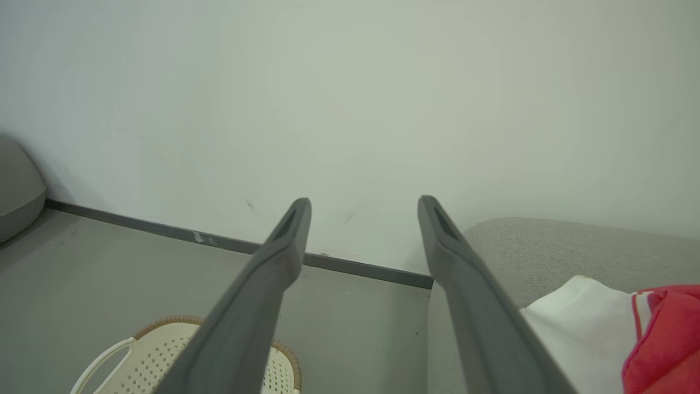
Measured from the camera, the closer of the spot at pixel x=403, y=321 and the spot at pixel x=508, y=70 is the spot at pixel x=508, y=70.
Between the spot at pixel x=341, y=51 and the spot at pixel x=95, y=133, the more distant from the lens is the spot at pixel x=95, y=133.
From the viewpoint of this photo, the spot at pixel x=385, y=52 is 409mm away.
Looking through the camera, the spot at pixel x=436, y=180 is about 507mm away.
